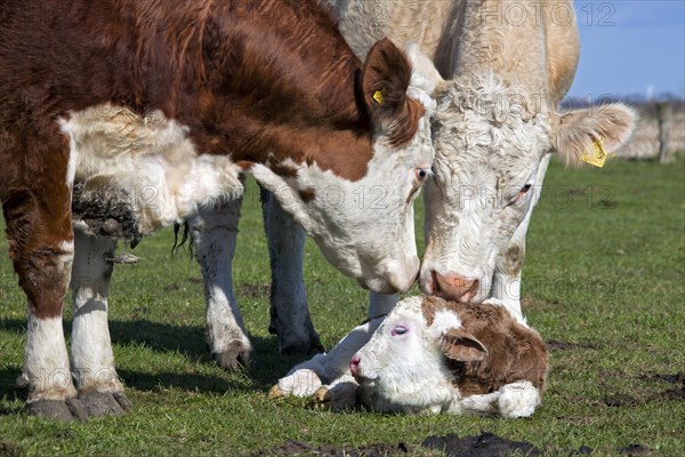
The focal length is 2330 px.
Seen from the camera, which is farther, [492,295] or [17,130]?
[492,295]

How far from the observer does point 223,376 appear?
14.8 m

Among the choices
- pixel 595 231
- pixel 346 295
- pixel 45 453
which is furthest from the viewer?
pixel 595 231

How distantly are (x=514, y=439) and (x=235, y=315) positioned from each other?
5.85 meters

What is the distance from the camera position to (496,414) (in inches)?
468

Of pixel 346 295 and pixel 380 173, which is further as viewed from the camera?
pixel 346 295

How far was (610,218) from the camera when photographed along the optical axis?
39.9m

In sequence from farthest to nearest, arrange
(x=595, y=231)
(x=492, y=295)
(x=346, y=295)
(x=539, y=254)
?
(x=595, y=231) > (x=539, y=254) > (x=346, y=295) > (x=492, y=295)

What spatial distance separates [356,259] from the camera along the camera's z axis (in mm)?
12258

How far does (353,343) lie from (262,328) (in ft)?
19.2

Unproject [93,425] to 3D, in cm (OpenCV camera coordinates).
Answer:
(-119, 94, 1107)

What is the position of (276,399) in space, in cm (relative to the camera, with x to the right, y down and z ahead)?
(-35, 92, 1258)

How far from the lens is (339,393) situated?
1213cm

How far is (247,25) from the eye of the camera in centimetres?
1134

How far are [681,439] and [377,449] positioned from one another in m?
1.62

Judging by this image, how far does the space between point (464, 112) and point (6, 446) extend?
4.98 metres

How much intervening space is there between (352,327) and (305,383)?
5929mm

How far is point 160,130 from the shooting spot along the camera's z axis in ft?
36.9

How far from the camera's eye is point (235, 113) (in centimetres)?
1144

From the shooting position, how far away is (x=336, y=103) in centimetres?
1162

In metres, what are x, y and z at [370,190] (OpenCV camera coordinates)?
(0.14, -0.19, 11.86)

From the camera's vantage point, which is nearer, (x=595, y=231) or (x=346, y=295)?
(x=346, y=295)

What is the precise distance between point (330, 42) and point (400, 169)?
739 millimetres
